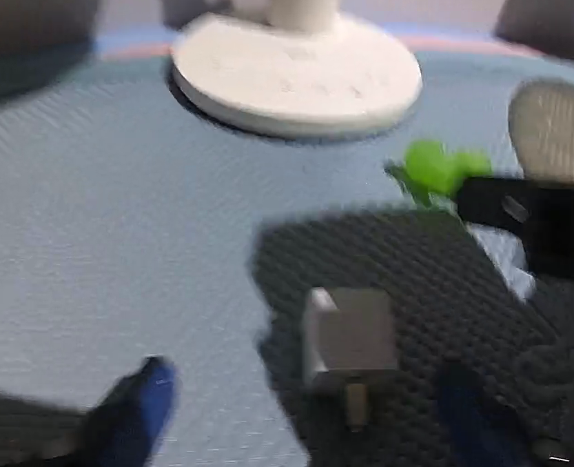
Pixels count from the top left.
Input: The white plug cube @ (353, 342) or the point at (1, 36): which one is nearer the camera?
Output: white plug cube @ (353, 342)
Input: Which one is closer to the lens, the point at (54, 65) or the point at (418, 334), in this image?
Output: point at (418, 334)
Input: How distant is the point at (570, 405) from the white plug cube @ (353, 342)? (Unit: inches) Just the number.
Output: 4.0
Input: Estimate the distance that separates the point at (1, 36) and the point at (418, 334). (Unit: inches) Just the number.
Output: 14.4
